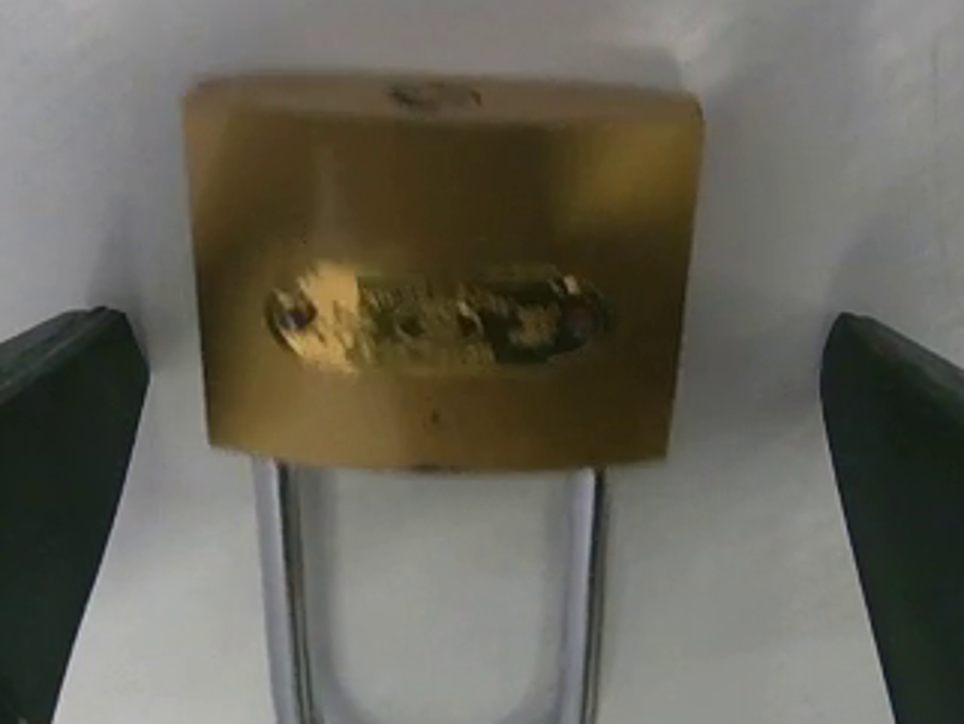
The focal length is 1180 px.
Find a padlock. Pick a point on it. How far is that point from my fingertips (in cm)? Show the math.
Where the fingertips would meet: pixel (475, 332), depth ≈ 15.0 cm
Padlock: pixel (442, 265), depth ≈ 13.0 cm
Ahead = object depth - fingertip depth = 13.0 - 15.0 = -2.0 cm
Right of the fingertips ≈ -0.3 cm
Down from the fingertips ≈ -0.9 cm
Straight-line distance = √(ahead² + right² + down²) = √((-2.0)² + (-0.3)² + (-0.9)²) = 2.2 cm
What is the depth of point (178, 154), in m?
0.142
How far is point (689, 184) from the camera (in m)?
0.130
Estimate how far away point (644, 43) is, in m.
0.136
